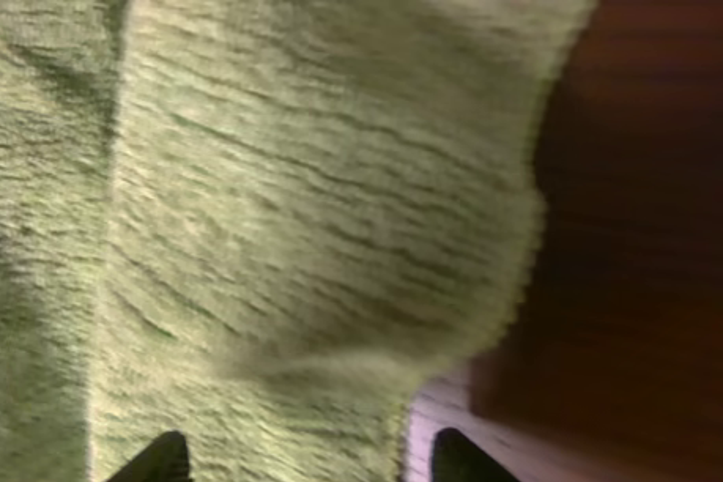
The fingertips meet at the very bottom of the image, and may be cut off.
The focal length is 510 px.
**Question:** How far forward until the jaws are level with the cloth at (226,205), in mm? Format: JSON
**Answer:** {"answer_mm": 10}

**Question:** Give the two-axis move, ignoring depth, that centers the gripper on the cloth at (226,205). In mm, please. Format: JSON Use signs: + is left and down.
**Answer:** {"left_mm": 13, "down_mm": -47}

